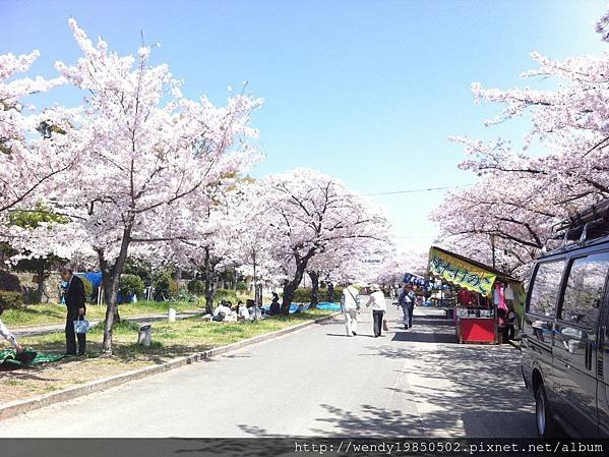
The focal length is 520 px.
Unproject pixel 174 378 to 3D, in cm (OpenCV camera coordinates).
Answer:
(-240, 275, 956)

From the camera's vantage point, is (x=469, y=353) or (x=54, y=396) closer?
(x=54, y=396)

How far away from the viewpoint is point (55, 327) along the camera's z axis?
2179 cm

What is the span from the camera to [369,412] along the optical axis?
6.92 metres

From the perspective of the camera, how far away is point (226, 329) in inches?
716

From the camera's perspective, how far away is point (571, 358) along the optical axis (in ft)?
14.6

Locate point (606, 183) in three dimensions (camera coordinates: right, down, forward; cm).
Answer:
(690, -102, 1185)

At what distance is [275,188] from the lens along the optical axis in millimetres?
27517

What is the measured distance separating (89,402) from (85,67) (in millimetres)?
6660

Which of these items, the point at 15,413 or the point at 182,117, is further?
the point at 182,117

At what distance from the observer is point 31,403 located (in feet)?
22.4

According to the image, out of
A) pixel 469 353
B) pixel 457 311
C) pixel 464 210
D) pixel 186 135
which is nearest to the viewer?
pixel 186 135

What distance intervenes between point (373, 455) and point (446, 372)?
5.89 metres

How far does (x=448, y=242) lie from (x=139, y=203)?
88.3 feet

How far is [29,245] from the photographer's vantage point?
748 inches

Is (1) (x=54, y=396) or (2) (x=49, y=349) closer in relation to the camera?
(1) (x=54, y=396)

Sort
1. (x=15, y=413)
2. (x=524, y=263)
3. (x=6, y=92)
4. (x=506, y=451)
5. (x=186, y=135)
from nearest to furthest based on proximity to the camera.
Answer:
(x=506, y=451)
(x=15, y=413)
(x=6, y=92)
(x=186, y=135)
(x=524, y=263)

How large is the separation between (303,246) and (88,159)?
17.6 meters

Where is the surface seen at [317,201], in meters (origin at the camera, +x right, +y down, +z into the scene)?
(0.70, -1.45, 27.41)

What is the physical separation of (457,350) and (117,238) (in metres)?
10.3

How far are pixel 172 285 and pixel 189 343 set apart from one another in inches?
1142

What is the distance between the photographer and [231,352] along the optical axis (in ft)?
44.0

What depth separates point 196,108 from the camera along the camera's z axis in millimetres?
11651
